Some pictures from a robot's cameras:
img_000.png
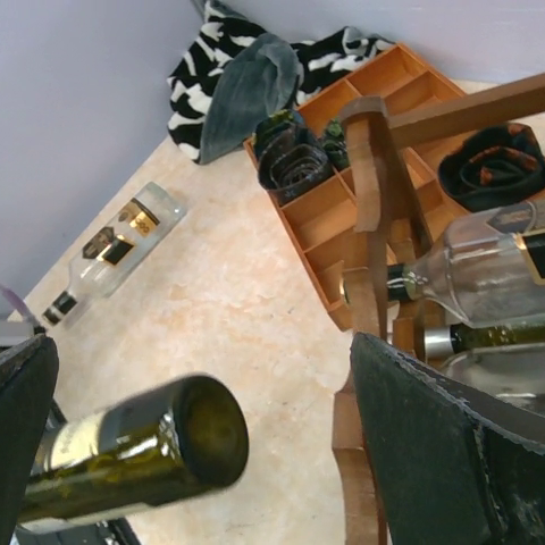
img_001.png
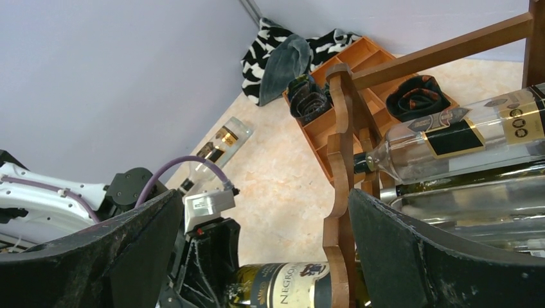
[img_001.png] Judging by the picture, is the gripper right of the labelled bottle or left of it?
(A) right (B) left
B

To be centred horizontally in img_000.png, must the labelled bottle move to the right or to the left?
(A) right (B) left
A

